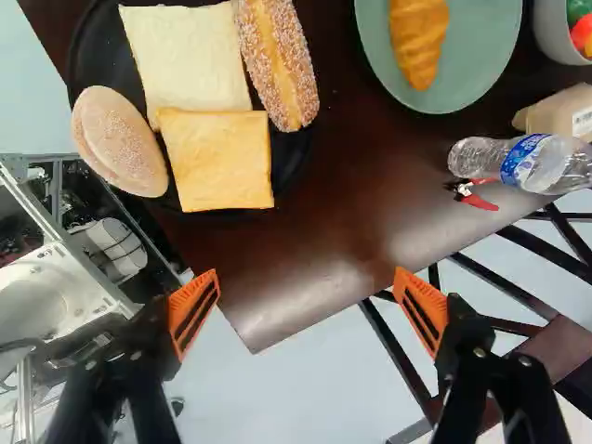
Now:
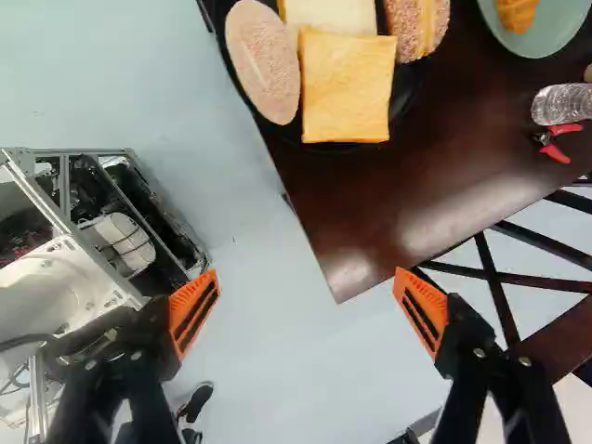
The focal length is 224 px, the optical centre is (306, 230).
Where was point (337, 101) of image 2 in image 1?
[211, 174]
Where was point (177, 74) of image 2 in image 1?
hidden
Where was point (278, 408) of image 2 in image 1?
[253, 421]
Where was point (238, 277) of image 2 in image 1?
hidden
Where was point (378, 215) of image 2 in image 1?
[286, 269]
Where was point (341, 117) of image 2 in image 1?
[218, 188]
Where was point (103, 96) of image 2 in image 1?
[64, 119]
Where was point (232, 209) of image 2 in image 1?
hidden
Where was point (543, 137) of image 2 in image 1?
[462, 187]
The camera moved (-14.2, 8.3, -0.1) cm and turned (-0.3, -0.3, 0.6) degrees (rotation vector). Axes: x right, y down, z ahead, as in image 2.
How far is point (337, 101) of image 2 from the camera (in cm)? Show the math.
Same point in image 1: (211, 174)
Lens distortion: small
Corrected for the turn = (211, 174) rotated by (0.3, 0.3, -0.6) degrees = (212, 174)
Disparity in x = 212 - 337 = -125 px
Pixels from centre = 212 - 306 = -94 px
Depth = (focal length × move right - pixels from centre × move ahead) / disparity = (224 × (-14.2) - (-94) × (-0.1)) / (-125) = (-3180.8 - 9.4) / (-125) = -3190.2 / (-125) = 25.5 cm
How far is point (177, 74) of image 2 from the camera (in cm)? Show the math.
Same point in image 1: hidden, so can't triangulate
Depth by eye ≈ 77.7 cm
